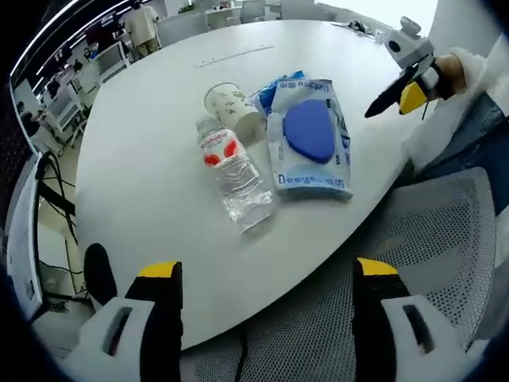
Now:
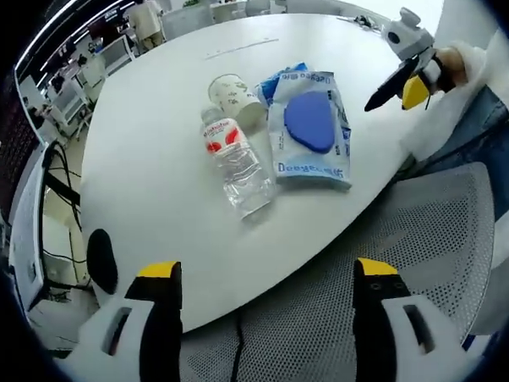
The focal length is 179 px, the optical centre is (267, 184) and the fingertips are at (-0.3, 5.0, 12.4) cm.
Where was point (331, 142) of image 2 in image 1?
[331, 152]
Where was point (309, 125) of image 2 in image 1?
[308, 135]
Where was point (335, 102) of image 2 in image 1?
[334, 110]
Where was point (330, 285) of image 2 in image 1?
[333, 296]
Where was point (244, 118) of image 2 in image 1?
[242, 128]
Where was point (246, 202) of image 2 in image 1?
[246, 216]
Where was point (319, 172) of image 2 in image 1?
[320, 183]
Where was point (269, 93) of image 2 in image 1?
[267, 102]
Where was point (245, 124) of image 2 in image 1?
[243, 134]
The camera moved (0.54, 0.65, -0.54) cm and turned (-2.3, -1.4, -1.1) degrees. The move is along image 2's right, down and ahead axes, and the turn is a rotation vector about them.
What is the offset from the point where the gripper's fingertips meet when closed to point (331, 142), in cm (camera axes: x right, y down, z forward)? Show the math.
Match in image 1: (331, 152)
Lens distortion: small
With the camera's turn undone = (331, 152) rotated by (2.3, 1.4, 1.1) degrees = (337, 145)
Shift in x = 337 − 331 = 6 px, too small to triangulate
Depth by eye ≈ 24.1 cm
Right of the camera ≈ 9.1 cm
Down from the camera ≈ -6.0 cm
From the fingertips = (right, down, depth) − fingertips = (9.1, -6.0, 24.1) − (-0.3, 5.0, 12.4) = (9.4, -11.0, 11.7) cm
Between the fingers? no
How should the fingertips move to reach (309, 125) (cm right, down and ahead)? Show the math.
Match in image 1: (308, 135)
Lens distortion: small
With the camera's turn undone = (308, 135) rotated by (2.3, 1.4, 1.1) degrees = (314, 128)
Shift in x = 314 − 309 = 5 px, too small to triangulate
Depth by eye ≈ 24.7 cm
Right of the camera ≈ 6.0 cm
Down from the camera ≈ -8.5 cm
From the fingertips = (right, down, depth) − fingertips = (6.0, -8.5, 24.7) − (-0.3, 5.0, 12.4) = (6.3, -13.5, 12.3) cm
Between the fingers? no
